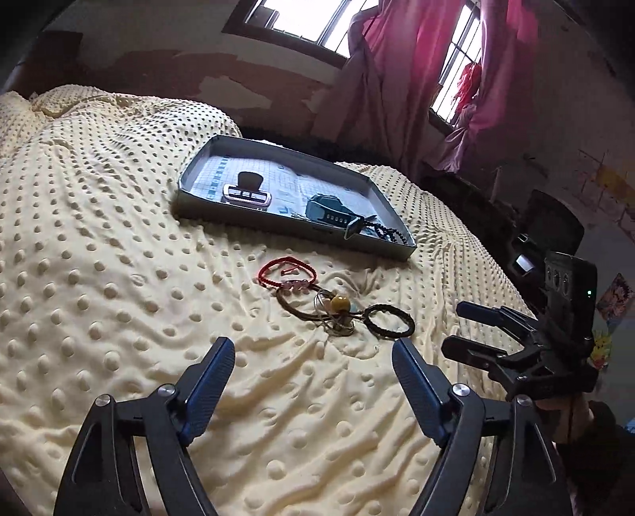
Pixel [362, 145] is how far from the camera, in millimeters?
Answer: 1159 mm
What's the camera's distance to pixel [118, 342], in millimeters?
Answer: 100 mm
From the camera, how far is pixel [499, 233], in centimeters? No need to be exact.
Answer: 131 cm
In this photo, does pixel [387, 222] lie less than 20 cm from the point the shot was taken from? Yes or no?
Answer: no
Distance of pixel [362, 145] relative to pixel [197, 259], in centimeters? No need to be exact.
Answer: 124 cm
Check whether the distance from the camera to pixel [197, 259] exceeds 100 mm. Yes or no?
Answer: yes
